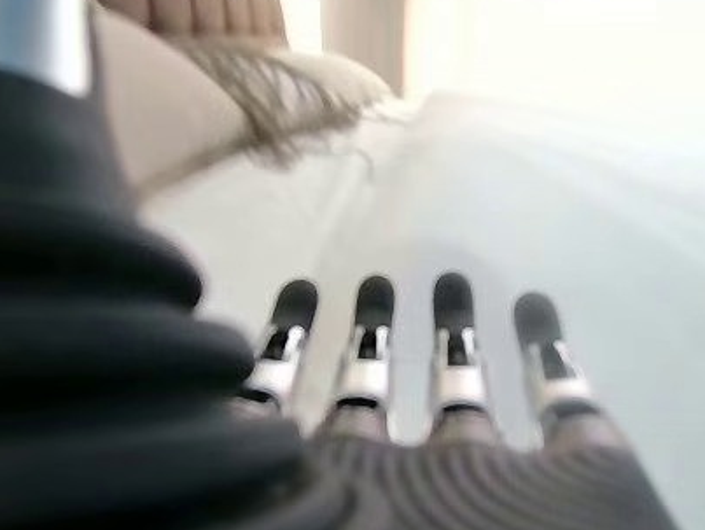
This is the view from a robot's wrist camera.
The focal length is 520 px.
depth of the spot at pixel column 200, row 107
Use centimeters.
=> 72.1 centimeters
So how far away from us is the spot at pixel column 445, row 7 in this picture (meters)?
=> 2.917 meters
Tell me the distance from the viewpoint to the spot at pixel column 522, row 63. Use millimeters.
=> 3057 millimeters
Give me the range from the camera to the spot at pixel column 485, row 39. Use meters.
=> 3.002 meters
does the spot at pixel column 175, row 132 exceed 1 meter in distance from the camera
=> Nope
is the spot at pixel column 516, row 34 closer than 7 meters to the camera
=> Yep
